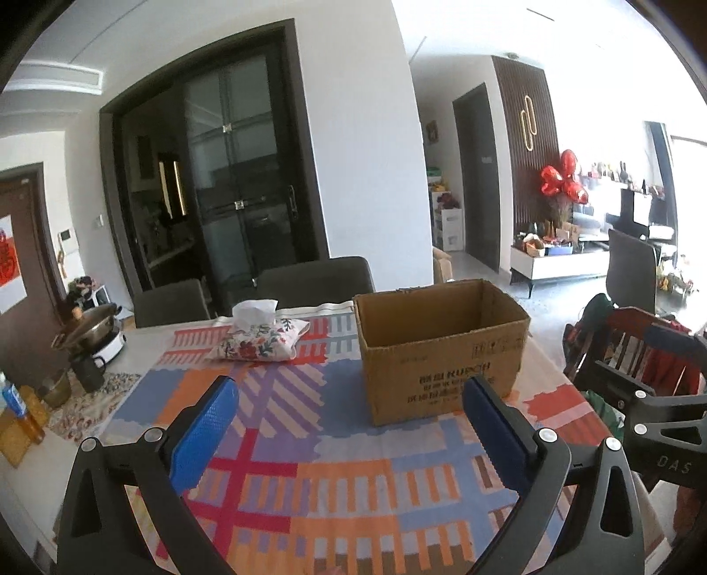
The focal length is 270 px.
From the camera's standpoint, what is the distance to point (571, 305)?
181.7 centimetres

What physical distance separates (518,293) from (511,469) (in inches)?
103.03

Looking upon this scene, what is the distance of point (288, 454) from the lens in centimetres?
34.2

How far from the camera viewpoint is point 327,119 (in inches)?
47.63

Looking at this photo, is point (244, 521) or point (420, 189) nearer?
point (244, 521)

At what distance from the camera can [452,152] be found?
3173mm

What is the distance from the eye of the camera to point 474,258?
3.24 metres

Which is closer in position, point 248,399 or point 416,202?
point 248,399

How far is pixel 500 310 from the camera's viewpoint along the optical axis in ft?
1.28

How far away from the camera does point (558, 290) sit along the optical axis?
6.860 ft

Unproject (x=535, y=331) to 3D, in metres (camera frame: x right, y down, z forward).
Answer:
(1.356, 0.224, 1.650)

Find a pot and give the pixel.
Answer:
[95,323]

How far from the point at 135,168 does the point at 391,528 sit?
9.999 ft

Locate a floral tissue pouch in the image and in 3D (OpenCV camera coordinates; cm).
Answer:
[261,343], at (-18.6, 8.9, 54.5)

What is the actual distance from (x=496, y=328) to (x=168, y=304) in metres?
1.07

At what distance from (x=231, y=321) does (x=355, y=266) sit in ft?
1.39

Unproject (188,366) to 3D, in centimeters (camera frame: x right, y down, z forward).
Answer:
(-40.2, 16.2, 57.4)

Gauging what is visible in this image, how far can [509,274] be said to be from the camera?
2.43 m

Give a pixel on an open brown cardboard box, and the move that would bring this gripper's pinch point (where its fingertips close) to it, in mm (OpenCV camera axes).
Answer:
[442, 354], offset (112, 30, 183)

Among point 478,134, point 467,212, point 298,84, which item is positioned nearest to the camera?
point 298,84

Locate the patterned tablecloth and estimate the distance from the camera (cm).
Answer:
[336, 447], 34.9 cm
